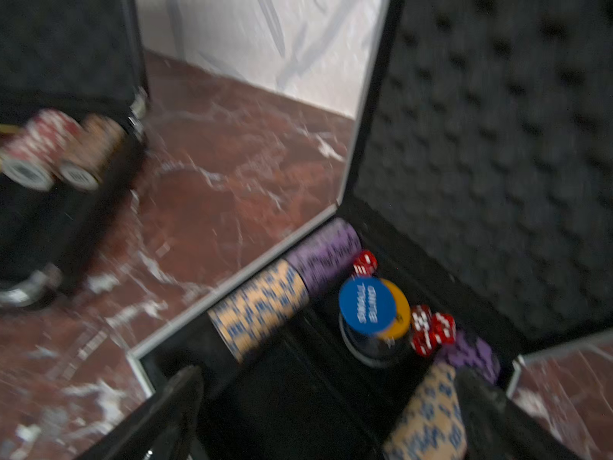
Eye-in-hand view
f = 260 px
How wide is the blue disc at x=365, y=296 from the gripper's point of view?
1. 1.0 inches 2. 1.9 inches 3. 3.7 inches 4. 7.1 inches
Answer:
2
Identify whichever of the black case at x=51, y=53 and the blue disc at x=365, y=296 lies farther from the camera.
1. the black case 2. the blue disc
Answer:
1
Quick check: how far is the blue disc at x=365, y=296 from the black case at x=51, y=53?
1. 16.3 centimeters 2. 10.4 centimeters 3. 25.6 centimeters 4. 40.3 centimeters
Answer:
4
